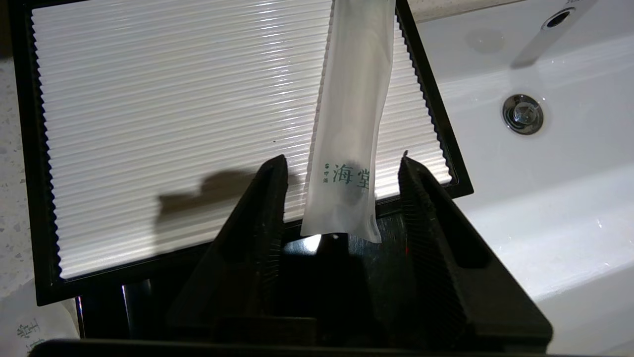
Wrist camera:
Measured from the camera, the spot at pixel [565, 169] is 0.410 m away.
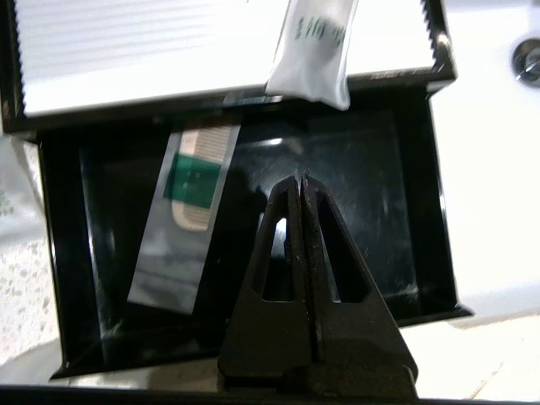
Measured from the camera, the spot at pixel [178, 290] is 0.216 m away.
